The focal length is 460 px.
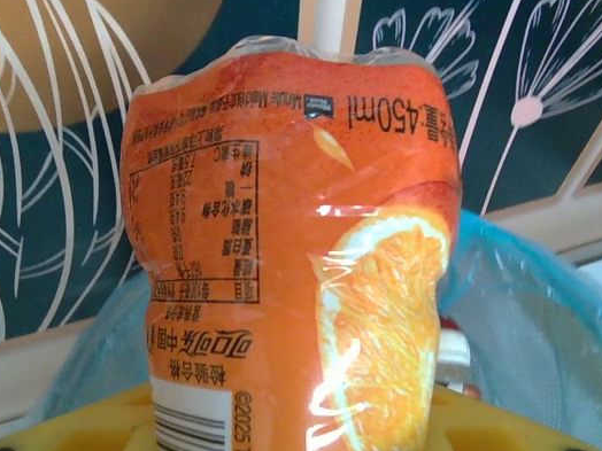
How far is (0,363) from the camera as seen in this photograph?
15.38 inches

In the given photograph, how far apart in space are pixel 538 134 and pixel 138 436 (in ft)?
1.615

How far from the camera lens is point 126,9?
24.3 centimetres

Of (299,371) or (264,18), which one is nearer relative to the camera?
(299,371)

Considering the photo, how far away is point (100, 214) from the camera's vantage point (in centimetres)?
32.5

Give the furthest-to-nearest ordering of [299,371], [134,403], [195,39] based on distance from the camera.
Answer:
[195,39], [134,403], [299,371]

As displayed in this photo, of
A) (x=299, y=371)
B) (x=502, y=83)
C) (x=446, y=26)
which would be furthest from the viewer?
(x=502, y=83)

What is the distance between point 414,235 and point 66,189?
0.298m

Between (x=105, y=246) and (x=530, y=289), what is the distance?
0.958 feet

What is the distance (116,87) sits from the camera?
0.269 m

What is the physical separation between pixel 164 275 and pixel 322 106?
3.2 centimetres

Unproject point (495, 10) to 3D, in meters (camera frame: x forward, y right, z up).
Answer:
(0.341, 0.142, 0.157)

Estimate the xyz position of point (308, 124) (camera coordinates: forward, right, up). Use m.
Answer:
(0.059, 0.001, 0.013)

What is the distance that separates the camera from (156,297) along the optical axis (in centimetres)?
6.4

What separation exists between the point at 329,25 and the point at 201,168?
0.268 metres

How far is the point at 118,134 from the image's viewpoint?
29.0 centimetres

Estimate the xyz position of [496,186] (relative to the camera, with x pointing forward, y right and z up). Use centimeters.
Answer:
(50.1, 21.0, 4.2)

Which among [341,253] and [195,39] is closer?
[341,253]

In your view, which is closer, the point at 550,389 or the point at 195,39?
the point at 550,389

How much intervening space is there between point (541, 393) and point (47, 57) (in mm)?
319

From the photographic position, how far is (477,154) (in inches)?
17.69

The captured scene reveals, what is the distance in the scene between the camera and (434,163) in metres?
0.064

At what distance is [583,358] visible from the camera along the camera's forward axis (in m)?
0.219
